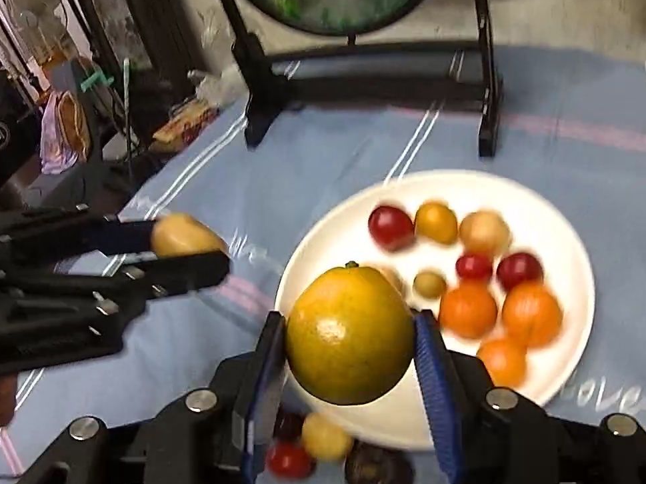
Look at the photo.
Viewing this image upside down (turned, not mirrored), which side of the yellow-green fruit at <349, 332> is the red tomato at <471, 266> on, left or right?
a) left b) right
a
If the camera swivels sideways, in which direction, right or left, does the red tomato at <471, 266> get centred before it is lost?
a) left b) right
b
